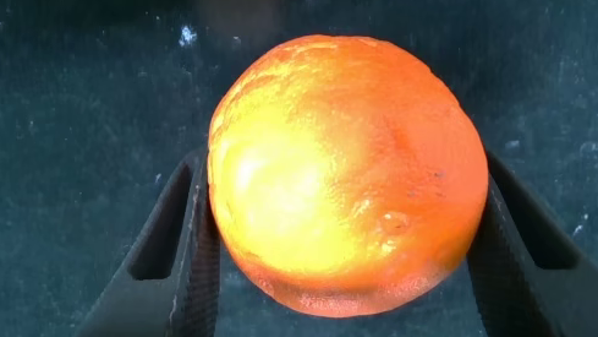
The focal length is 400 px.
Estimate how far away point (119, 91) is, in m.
0.129
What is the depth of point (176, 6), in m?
0.122
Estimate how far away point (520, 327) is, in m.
0.076
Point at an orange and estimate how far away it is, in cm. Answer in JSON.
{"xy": [349, 174], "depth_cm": 7.6}
